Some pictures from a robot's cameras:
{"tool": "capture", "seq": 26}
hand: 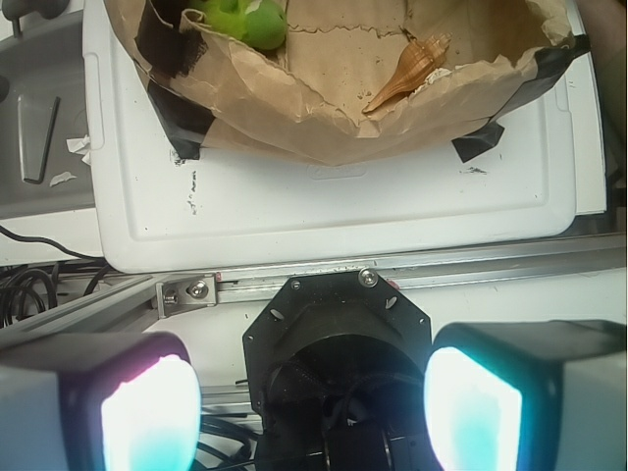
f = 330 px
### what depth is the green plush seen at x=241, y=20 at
24.1 cm

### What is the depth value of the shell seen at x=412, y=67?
25.0 cm

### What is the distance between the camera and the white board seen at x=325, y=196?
28.6 cm

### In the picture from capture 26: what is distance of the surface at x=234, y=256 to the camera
29.3 cm

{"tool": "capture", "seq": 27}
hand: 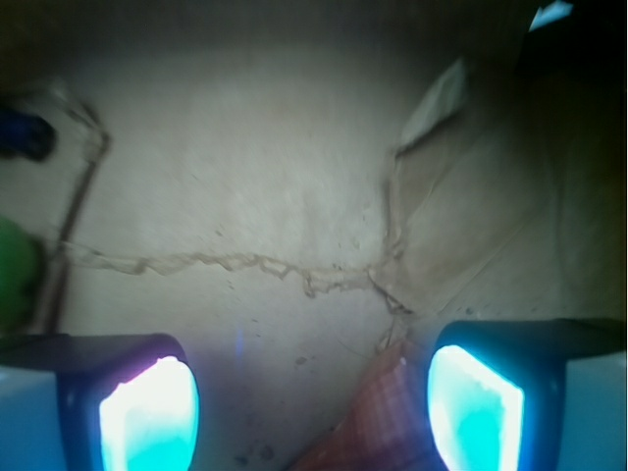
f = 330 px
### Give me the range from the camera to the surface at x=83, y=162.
10.6 cm

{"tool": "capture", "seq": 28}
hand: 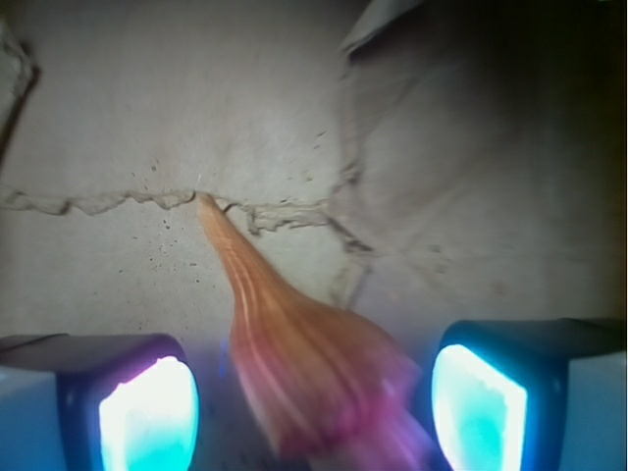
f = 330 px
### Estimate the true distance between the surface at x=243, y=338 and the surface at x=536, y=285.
8.0 cm

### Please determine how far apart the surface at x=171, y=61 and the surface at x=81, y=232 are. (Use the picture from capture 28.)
5.6 cm

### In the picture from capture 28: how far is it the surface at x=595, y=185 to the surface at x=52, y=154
15.6 cm

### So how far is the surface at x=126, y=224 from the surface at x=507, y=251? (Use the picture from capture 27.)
12.0 cm

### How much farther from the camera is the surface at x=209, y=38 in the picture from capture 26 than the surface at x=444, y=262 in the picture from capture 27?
5.1 cm

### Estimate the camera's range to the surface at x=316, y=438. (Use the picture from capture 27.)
8.6 cm

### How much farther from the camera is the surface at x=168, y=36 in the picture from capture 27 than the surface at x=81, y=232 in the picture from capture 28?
2.4 cm

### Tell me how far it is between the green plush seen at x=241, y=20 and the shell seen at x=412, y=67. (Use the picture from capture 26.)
13.8 cm

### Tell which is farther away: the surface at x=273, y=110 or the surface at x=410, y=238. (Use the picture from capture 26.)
The surface at x=410, y=238

